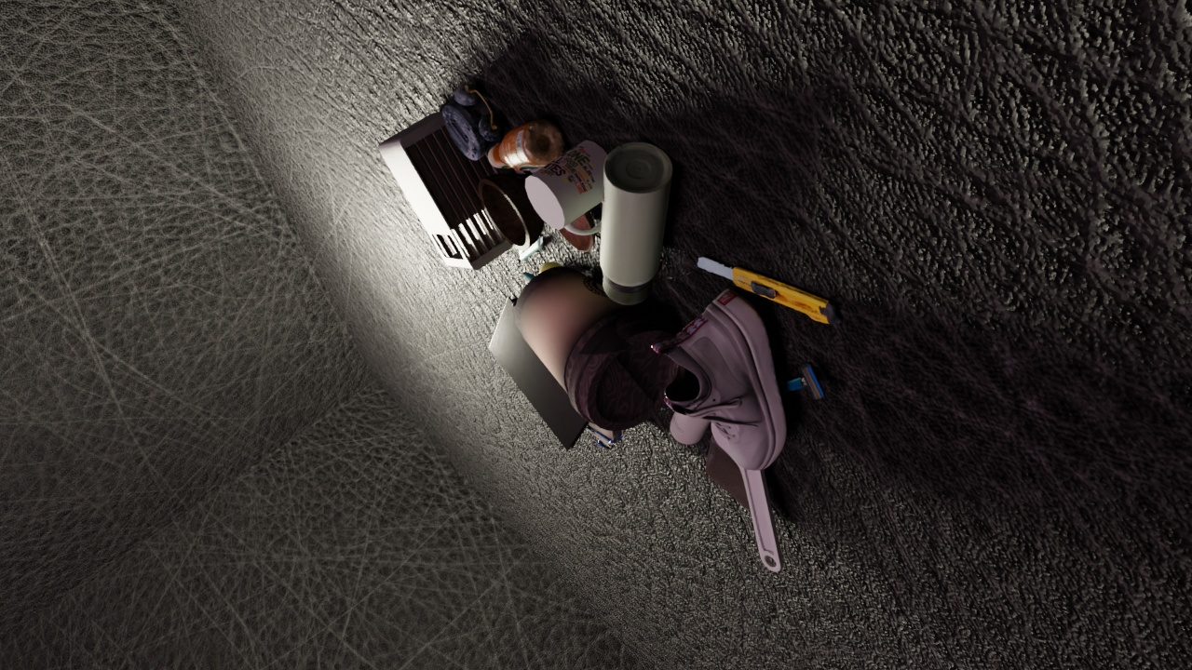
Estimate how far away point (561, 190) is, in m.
1.020
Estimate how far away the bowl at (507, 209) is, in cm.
127.0
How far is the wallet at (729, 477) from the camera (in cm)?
126.2
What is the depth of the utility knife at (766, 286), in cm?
93.0
